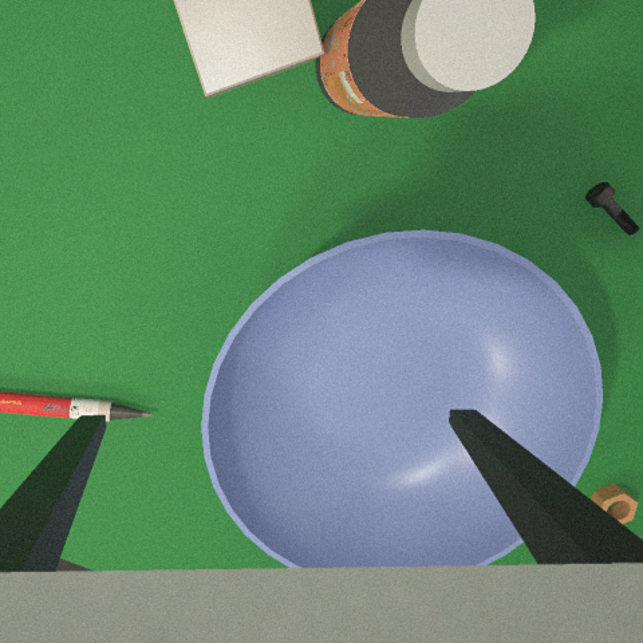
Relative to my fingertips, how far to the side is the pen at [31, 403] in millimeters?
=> 114 to the left
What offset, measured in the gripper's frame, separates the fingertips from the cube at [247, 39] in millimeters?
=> 5 to the left, then 99 up, then 114 forward
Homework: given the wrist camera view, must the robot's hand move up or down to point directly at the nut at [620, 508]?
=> down
